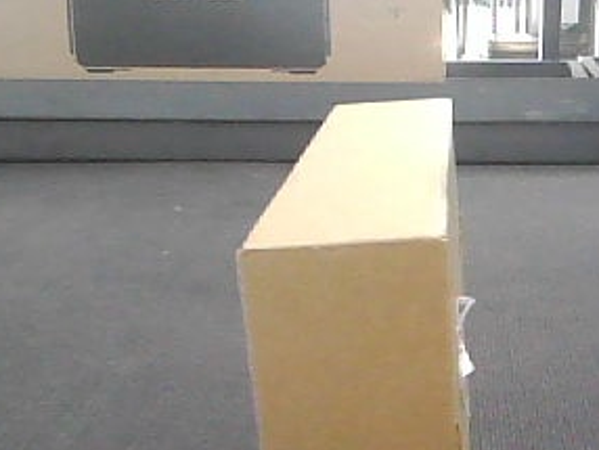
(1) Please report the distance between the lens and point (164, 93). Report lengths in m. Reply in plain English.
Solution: Somewhere near 1.014 m.
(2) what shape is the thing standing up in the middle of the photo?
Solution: a rectangular block shape
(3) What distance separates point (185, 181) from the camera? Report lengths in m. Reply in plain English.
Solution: It's about 0.960 m away.
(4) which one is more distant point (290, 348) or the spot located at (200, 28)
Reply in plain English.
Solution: The spot located at (200, 28) is the farther one.
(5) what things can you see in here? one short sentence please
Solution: there's a cardboard box on a dark grey carpet, with a tan surface bearing a dark rectangle behind it.
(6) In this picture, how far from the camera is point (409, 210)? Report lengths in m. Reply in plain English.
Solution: It's 0.283 m away.
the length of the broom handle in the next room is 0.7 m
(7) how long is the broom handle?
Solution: 0.7 m
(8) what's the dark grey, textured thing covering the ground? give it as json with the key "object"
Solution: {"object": "carpet"}
